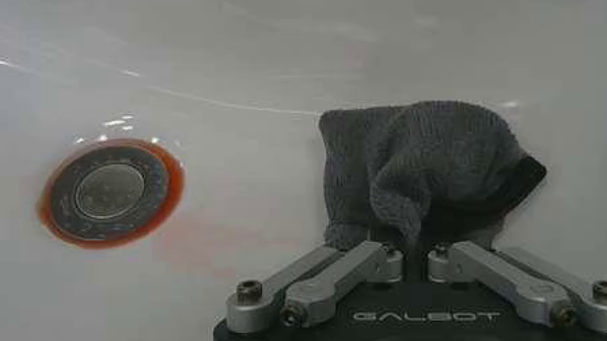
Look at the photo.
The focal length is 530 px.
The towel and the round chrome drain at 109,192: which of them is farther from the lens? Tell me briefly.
Looks like the round chrome drain.
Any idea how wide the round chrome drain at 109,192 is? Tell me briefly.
My estimate is 6.0 cm.
